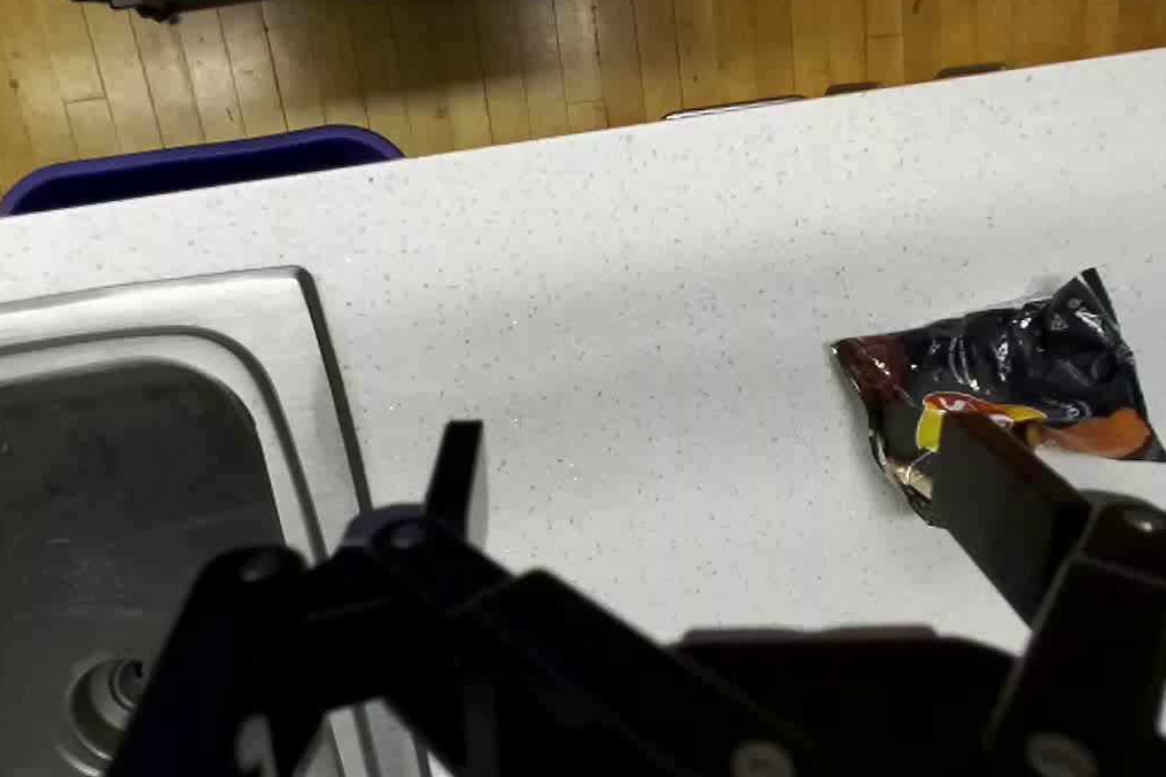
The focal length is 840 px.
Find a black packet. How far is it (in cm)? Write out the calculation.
Position in the image: (1028, 365)
Edge pixels: (869, 439), (1134, 364)
Size in the image = √((1134 − 869)² + (439 − 364)²) = 275 px
Physical size ≈ 14.3 cm
Distance from the camera = focal length × physical size / size in the image = 840 × 14.3 / 275 = 43.7 cm
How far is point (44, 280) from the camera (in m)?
0.415
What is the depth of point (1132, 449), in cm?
45.9
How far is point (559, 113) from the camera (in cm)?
136.6
